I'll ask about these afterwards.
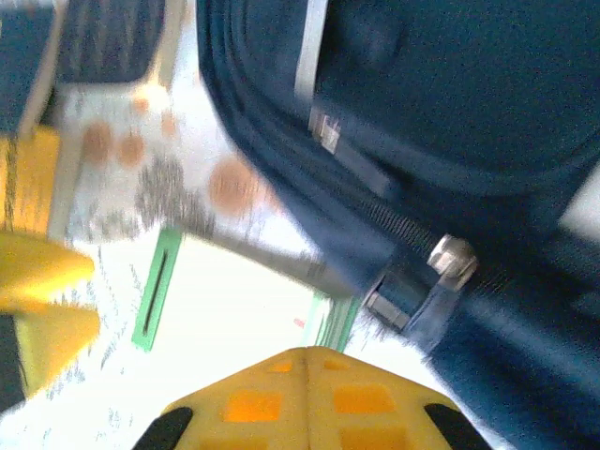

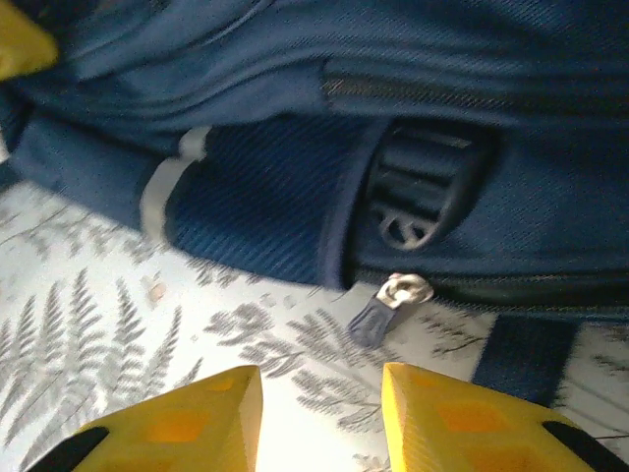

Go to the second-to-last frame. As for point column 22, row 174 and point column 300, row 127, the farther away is point column 22, row 174.
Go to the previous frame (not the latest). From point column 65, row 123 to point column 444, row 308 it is 35 cm.
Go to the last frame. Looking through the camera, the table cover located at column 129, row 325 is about 19 cm away.
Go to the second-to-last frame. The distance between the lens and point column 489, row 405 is 14 cm.
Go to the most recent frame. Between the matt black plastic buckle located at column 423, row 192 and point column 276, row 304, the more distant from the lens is point column 276, row 304.
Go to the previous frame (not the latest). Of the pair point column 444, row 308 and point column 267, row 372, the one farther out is point column 444, row 308.
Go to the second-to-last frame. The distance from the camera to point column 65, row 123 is 33 cm.
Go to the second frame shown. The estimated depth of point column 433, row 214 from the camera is 11 cm.
